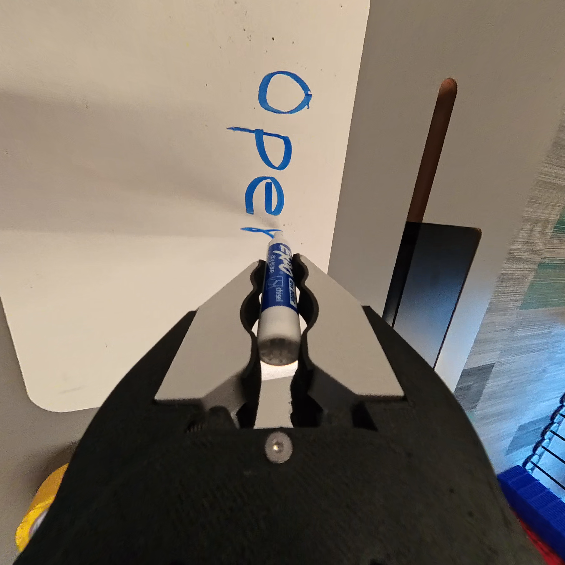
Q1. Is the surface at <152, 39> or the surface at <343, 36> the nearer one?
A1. The surface at <152, 39>.

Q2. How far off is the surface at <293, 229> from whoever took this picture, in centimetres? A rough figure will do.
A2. 20cm.

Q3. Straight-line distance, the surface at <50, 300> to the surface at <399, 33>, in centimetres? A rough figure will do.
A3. 31cm.

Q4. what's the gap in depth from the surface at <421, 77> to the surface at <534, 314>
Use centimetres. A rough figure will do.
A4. 165cm.

